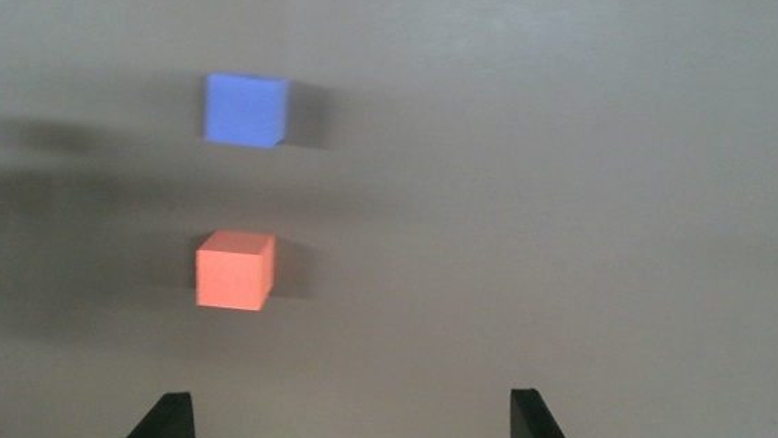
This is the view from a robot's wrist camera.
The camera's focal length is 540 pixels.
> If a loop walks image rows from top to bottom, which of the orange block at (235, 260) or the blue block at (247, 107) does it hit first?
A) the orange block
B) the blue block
B
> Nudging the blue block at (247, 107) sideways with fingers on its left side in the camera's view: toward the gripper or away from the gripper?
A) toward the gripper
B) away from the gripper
A
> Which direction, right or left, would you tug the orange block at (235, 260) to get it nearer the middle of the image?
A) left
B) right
B
